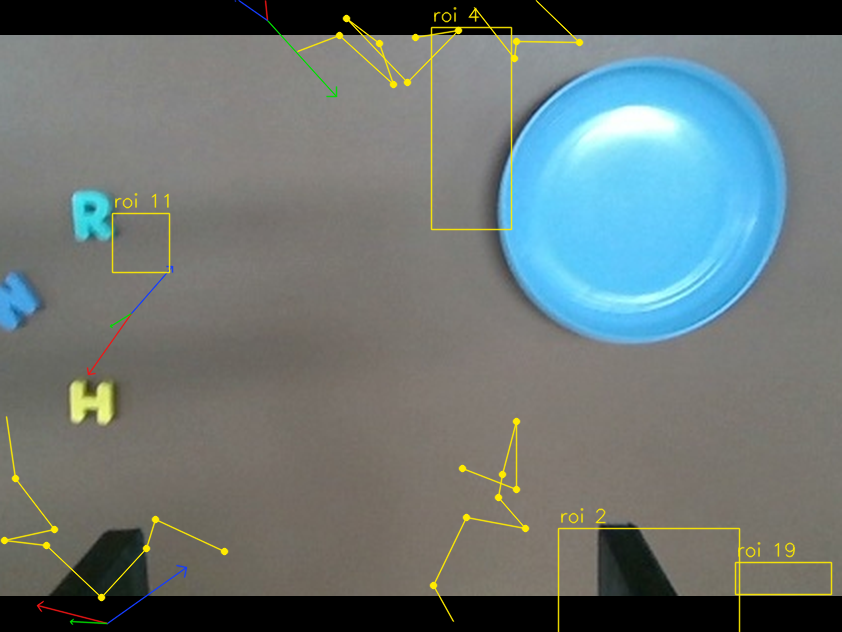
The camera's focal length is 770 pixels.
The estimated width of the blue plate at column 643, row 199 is 7.8 inches.
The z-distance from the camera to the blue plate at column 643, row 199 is 21.5 inches.
